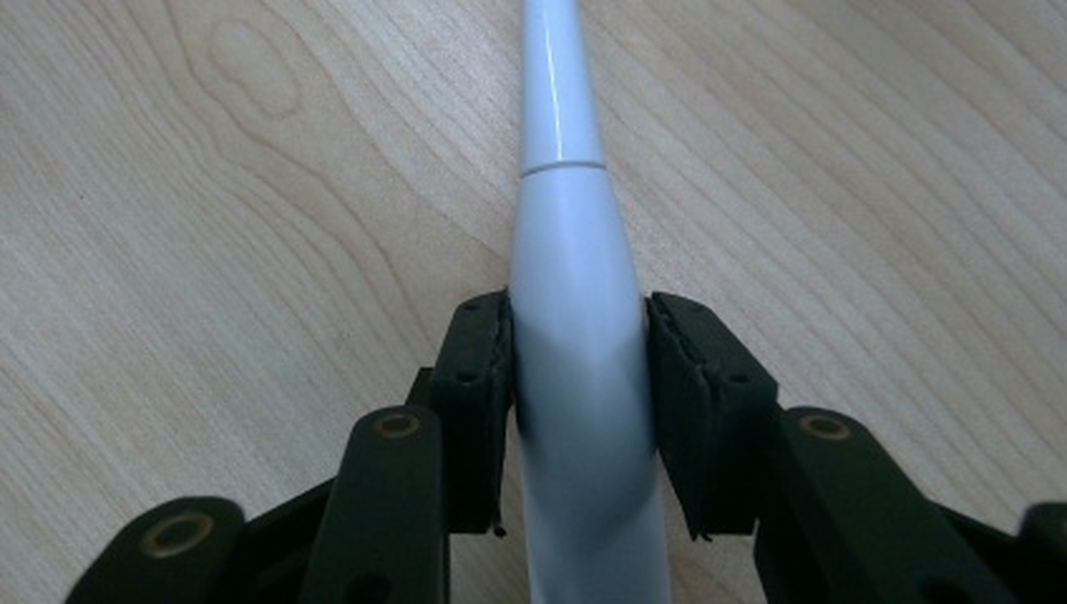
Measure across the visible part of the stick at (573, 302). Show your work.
Physical size ~ 2.0 cm
Edges: (514, 307), (640, 298)
Size in the image = sqrt((640 - 514)**2 + (307 - 298)**2) = 126 px
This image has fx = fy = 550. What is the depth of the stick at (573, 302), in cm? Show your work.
Distance from the camera = focal length * physical size / size in the image = 550 * 2.0 / 126 = 8.7 cm
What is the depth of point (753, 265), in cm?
11.2
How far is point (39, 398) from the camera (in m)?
0.112
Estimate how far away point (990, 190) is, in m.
0.111
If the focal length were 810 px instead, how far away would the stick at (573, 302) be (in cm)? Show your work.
Distance from the camera = focal length * physical size / size in the image = 810 * 2.0 / 126 = 12.9 cm
